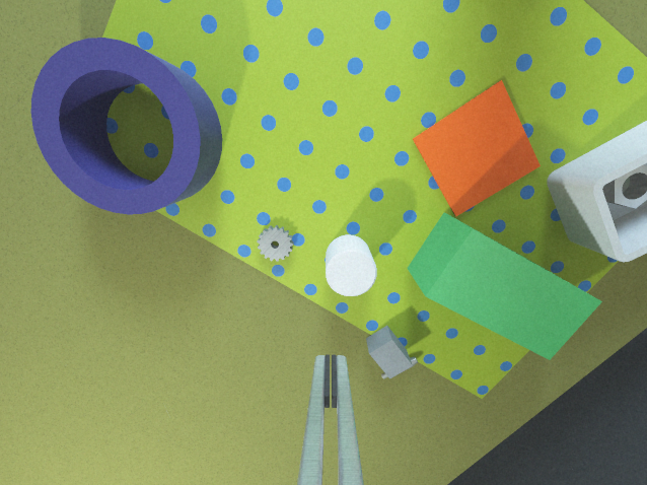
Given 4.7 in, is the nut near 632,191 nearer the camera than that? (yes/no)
no
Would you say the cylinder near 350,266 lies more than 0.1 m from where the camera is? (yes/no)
yes
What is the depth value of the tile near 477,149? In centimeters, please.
That's 25.7 cm.
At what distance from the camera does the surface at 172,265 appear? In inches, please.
Roughly 11.6 in from the viewpoint.
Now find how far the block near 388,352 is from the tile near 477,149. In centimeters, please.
Close to 19.2 cm.
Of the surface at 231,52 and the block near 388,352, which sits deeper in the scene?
The block near 388,352 is further away.
